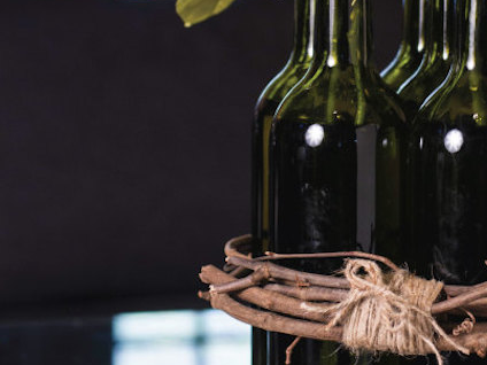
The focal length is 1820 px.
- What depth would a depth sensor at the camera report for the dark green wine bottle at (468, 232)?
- about 88.2cm
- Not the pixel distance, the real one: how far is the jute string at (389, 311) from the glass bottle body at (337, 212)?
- about 7.6cm
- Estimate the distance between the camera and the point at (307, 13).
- about 94.9cm
